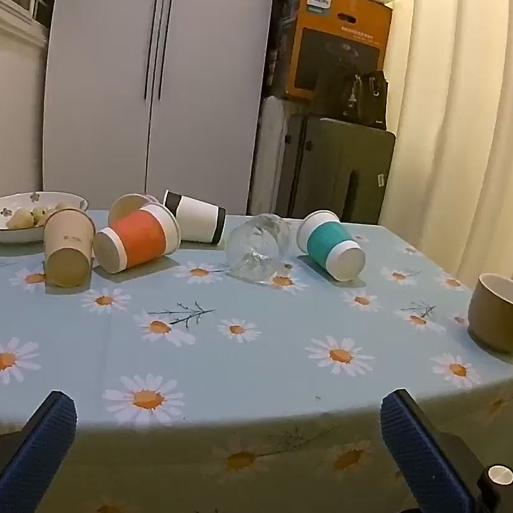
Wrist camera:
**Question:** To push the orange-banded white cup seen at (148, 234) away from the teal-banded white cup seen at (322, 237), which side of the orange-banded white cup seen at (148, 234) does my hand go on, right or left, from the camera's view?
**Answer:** right

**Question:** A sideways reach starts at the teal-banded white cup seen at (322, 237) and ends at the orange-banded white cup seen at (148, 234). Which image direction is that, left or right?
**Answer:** left

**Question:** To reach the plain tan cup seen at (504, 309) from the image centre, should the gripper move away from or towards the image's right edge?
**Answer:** towards

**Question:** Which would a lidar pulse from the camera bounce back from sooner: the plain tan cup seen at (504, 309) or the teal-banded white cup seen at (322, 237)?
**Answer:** the plain tan cup

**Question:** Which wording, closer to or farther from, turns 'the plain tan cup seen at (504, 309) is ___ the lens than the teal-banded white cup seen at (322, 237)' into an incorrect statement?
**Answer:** farther from

